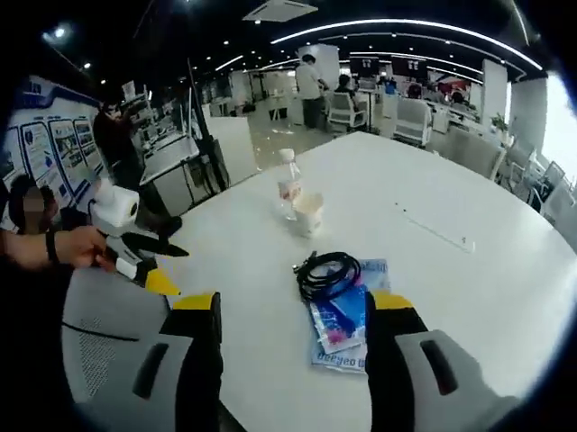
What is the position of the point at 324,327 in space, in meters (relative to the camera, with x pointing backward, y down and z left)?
(-0.255, 0.180, -0.050)

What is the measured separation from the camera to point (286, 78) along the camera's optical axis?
15.836 feet

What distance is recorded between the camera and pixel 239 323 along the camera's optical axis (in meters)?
0.289

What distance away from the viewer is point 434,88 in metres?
3.054

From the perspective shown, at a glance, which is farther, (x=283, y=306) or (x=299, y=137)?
(x=299, y=137)

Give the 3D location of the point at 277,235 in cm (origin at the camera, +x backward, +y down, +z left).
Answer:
(-45.3, 5.6, 3.6)

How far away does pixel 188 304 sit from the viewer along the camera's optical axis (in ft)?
0.276

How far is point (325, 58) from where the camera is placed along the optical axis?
4194mm

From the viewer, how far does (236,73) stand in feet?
14.854

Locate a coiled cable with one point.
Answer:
(328, 272)

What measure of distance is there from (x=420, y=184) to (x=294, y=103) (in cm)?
422.0

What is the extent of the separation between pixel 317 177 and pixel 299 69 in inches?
124.17

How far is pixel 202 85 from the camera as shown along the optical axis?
168.66 inches

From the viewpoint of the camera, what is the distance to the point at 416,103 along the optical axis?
5.487 ft

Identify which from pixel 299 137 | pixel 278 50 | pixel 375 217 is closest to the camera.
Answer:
pixel 375 217

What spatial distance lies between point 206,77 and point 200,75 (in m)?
0.230

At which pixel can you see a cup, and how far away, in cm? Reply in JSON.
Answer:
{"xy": [308, 214], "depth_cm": 39.1}

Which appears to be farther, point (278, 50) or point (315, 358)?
point (278, 50)

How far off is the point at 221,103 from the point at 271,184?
18.660ft
